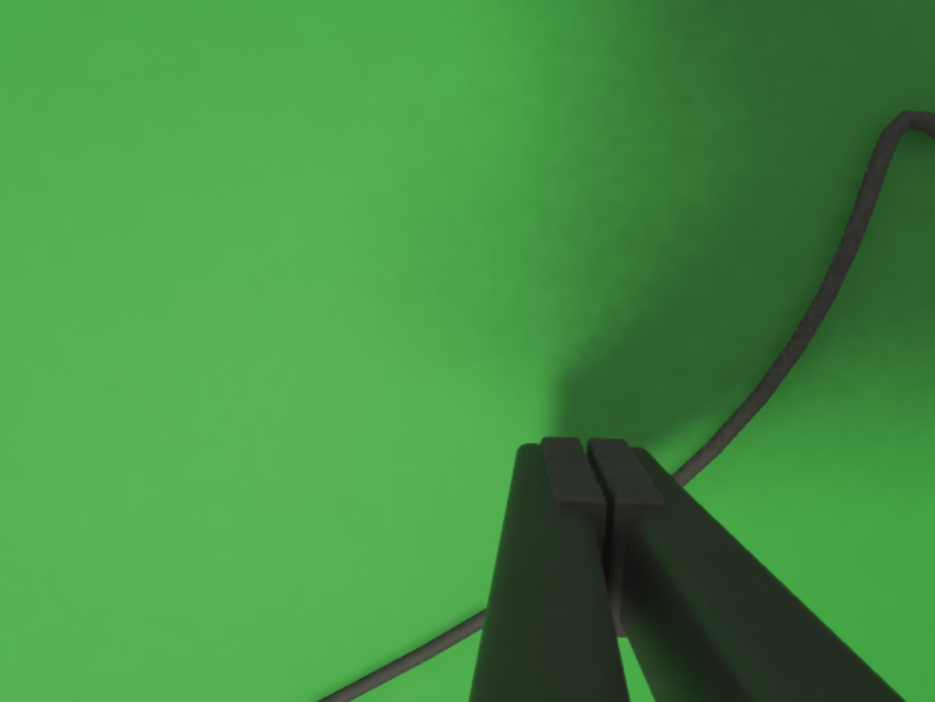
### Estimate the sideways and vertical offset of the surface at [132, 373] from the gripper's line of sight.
Roughly 9 cm left and 1 cm up.

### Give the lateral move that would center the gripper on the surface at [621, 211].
Close to 1 cm right.

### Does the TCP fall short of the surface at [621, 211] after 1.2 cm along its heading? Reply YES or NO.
YES

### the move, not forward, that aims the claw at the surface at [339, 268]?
5 cm left and 4 cm up in the gripper's frame.

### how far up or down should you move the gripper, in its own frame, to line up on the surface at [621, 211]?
You need 5 cm up.

